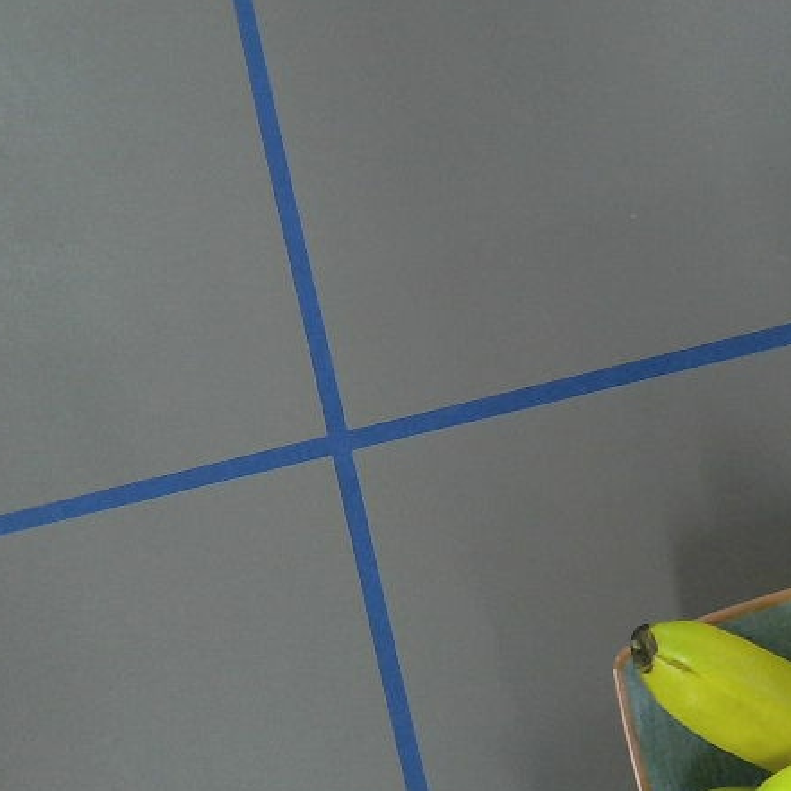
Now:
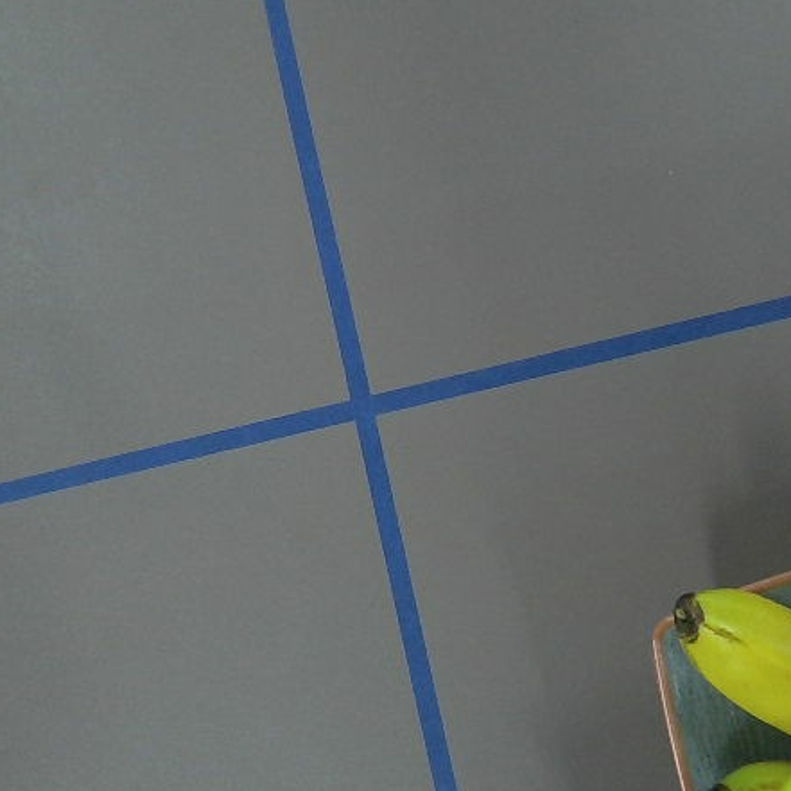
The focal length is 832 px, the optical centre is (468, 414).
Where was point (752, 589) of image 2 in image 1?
[708, 620]
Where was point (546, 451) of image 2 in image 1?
[516, 483]
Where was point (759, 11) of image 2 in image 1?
[719, 59]
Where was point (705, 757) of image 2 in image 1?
[668, 783]
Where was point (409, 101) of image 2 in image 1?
[384, 147]
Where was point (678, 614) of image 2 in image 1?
[635, 645]
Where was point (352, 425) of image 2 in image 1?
[329, 460]
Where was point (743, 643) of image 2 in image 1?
[696, 673]
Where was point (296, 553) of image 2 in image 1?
[276, 584]
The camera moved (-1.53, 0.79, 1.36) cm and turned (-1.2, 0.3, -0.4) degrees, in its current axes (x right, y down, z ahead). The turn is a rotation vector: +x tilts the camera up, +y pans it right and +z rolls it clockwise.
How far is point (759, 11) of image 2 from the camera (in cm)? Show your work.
Match in image 1: (719, 59)
Lens distortion: small
With the camera's turn undone = (719, 59) rotated by (1.2, -0.3, 0.4) degrees = (719, 41)
Disparity in x = 719 - 759 = -40 px
Pixels from centre = 719 - 468 = 251 px
Depth = (focal length * move right - pixels from centre * move ahead) / disparity = (832 * (-1.53) - 251 * 1.36) / (-40) = (-1272.96 - 341.36) / (-40) = -1614.32 / (-40) = 40.4 cm
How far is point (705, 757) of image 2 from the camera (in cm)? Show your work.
Match in image 1: (668, 783)
Lens distortion: small
With the camera's turn undone = (668, 783) rotated by (1.2, -0.3, 0.4) degrees = (659, 763)
Disparity in x = 659 - 705 = -46 px
Pixels from centre = 659 - 468 = 191 px
Depth = (focal length * move right - pixels from centre * move ahead) / disparity = (832 * (-1.53) - 191 * 1.36) / (-46) = (-1272.96 - 259.76) / (-46) = -1532.72 / (-46) = 33.3 cm
